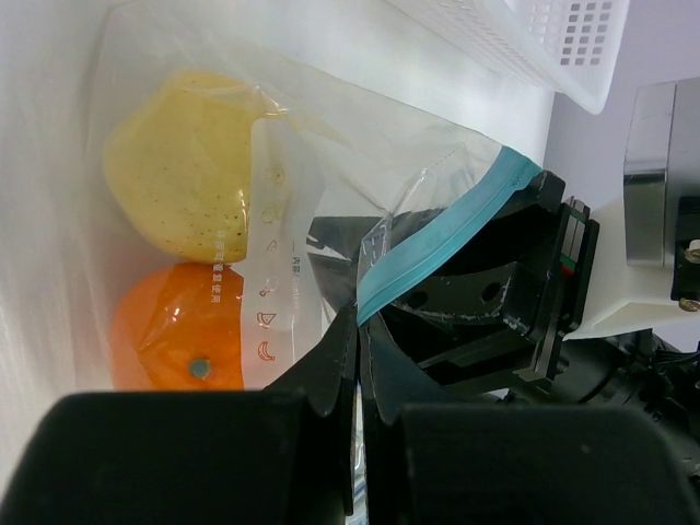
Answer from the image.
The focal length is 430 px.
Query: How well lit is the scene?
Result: The scene is fairly evenly and brightly lit, with some glare on the shiny plastic.
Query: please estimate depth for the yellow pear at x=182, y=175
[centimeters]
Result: ~17.8 centimeters
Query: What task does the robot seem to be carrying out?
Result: It seems to be handling a clear zip bag with produce in it, perhaps to open or close it.
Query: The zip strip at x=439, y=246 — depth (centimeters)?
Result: ~13.7 centimeters
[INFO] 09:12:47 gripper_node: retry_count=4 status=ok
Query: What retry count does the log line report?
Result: The log line reports a retry count of 4.
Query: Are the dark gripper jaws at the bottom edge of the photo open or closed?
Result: They look closed or very nearly closed, with their tips close together.
